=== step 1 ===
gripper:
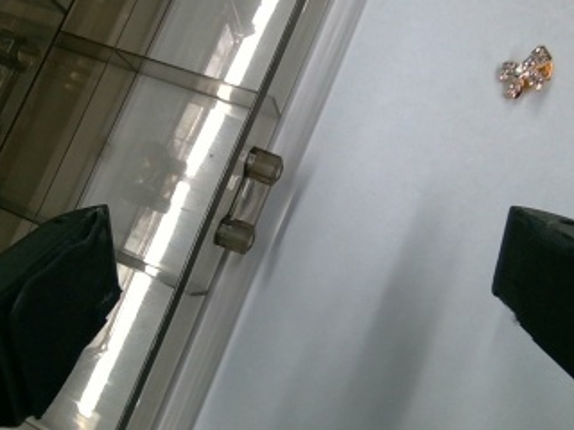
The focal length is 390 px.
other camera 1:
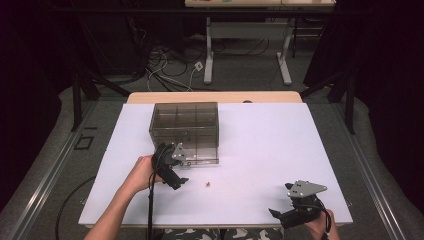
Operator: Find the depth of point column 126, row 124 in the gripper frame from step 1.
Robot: About 161 millimetres from the camera.
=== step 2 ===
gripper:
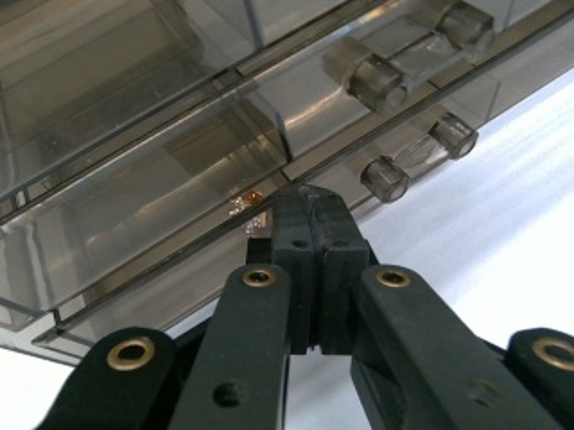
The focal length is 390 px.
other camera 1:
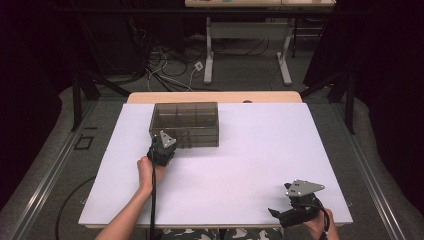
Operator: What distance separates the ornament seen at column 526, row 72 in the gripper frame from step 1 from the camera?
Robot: About 134 millimetres from the camera.
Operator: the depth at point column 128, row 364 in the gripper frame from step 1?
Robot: Around 144 millimetres.
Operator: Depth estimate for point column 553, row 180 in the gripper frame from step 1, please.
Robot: Estimated at 133 millimetres.
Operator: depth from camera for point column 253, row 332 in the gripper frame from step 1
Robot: Its depth is about 139 millimetres.
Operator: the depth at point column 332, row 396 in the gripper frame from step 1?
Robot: The camera is 132 millimetres from point column 332, row 396 in the gripper frame from step 1.
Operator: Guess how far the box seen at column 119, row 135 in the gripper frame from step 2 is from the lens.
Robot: Maybe 72 millimetres.
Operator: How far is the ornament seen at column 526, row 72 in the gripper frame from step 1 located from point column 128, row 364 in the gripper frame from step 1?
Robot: Approximately 176 millimetres.
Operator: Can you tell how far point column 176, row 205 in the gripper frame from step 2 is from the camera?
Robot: Around 90 millimetres.
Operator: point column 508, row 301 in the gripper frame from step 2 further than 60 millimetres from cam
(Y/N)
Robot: Y
